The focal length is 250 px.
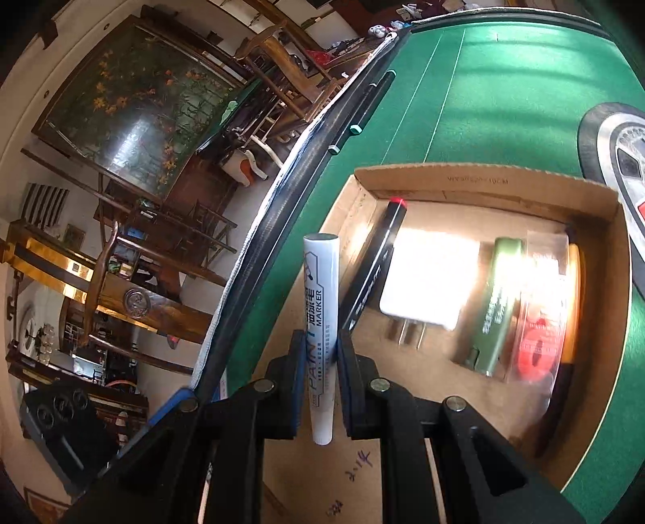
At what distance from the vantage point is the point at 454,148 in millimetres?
179

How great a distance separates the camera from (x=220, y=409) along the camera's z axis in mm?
71

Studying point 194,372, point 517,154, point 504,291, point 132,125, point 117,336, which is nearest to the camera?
point 504,291

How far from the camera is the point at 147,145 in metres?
1.976

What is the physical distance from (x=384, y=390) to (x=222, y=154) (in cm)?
204.1

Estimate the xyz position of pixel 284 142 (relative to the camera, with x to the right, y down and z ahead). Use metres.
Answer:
(-0.235, -0.825, 1.428)

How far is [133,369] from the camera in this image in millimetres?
2996

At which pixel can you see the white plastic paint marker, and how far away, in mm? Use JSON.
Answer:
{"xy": [321, 290], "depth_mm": 104}

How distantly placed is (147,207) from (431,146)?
273.4 cm

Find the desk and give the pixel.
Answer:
(504, 88)

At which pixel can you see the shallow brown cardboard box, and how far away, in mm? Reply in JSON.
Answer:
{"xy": [483, 189], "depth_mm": 130}

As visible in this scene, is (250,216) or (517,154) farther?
(250,216)

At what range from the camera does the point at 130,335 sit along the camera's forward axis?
3055 millimetres

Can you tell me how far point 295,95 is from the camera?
3.771 feet

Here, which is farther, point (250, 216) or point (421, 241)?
point (250, 216)

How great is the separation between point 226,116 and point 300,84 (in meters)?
0.735

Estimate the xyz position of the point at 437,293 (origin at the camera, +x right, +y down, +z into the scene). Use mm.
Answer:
(64, 12, 125)

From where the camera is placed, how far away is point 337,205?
0.631 ft

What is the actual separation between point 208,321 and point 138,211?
204.7 centimetres

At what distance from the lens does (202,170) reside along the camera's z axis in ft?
7.879
